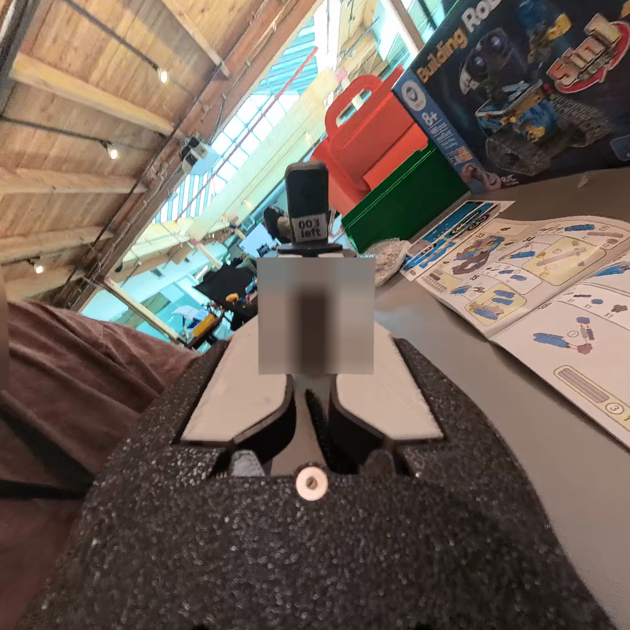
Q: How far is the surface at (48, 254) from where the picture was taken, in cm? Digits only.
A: 458.7
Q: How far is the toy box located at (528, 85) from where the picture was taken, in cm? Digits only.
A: 26.6
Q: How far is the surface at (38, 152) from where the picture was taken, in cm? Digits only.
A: 317.5
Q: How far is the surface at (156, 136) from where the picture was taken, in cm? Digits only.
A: 449.3
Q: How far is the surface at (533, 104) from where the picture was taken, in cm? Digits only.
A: 27.8
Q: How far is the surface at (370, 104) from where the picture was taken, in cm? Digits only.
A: 63.2
